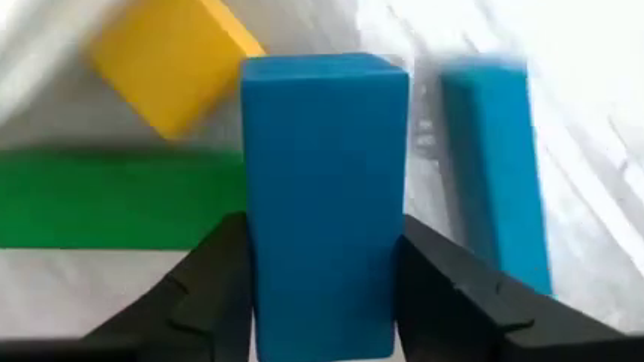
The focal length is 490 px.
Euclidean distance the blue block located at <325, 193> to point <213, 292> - 1 inch
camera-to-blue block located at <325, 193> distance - 4 inches
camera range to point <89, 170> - 5 inches
